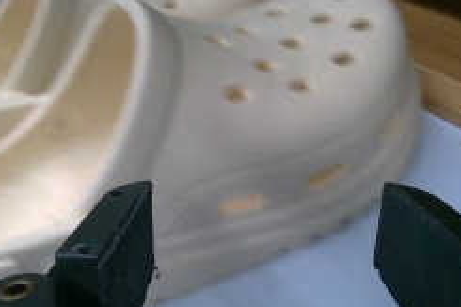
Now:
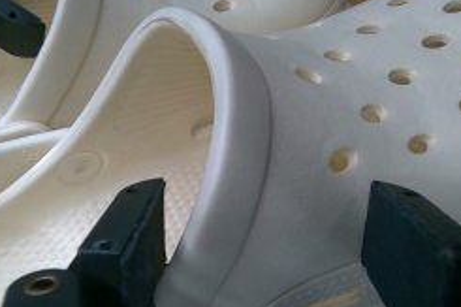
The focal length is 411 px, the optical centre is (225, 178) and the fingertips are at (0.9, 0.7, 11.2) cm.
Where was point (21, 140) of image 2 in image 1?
[15, 103]
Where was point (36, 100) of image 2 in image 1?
[26, 76]
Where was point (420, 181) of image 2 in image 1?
[299, 112]
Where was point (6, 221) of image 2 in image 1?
[3, 168]
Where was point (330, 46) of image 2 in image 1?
[240, 24]
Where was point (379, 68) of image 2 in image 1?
[275, 38]
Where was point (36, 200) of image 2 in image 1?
[26, 152]
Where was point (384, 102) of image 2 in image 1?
[276, 59]
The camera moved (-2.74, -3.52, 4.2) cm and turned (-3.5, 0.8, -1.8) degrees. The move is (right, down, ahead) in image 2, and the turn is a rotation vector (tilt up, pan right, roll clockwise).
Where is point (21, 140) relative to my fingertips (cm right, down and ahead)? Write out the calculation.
In image 1: (15, 103)
Lens distortion: small
Corrected for the turn = (15, 103) rotated by (3.5, -0.8, 1.8) degrees = (8, 69)
Parallax in y = 69 - 140 = -71 px
Pixels from centre = 69 - 178 = -109 px
Depth = (focal length × move down - pixels from centre × move ahead) / parallax = (411 × (-3.52) - (-109) × 4.2) / (-71) = (-1446.72 - (-457.8)) / (-71) = -988.92 / (-71) = 13.9 cm
Right of the camera = (x - centre x) × depth / focal length = (21 - 225) × 13.9 / 411 = -6.9 cm
Down from the camera = (y - centre y) × depth / focal length = (140 - 178) × 13.9 / 411 = -1.3 cm
Offset = (right, down, depth) - fingertips = (-6.9, -1.3, 13.9) - (0.9, 0.7, 11.2) = (-7.8, -2.0, 2.7) cm
Is that point where the fingertips would close? no
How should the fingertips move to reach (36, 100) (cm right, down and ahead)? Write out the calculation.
In image 1: (26, 76)
Lens distortion: small
Corrected for the turn = (26, 76) rotated by (3.5, -0.8, 1.8) degrees = (19, 42)
Parallax in y = 42 - 100 = -58 px
Pixels from centre = 42 - 178 = -136 px
Depth = (focal length × move down - pixels from centre × move ahead) / parallax = (411 × (-3.52) - (-136) × 4.2) / (-58) = (-1446.72 - (-571.2)) / (-58) = -875.52 / (-58) = 15.1 cm
Right of the camera = (x - centre x) × depth / focal length = (36 - 225) × 15.1 / 411 = -6.9 cm
Down from the camera = (y - centre y) × depth / focal length = (100 - 178) × 15.1 / 411 = -2.9 cm
Offset = (right, down, depth) - fingertips = (-6.9, -2.9, 15.1) - (0.9, 0.7, 11.2) = (-7.8, -3.6, 3.9) cm
Is that point where the fingertips would close? no
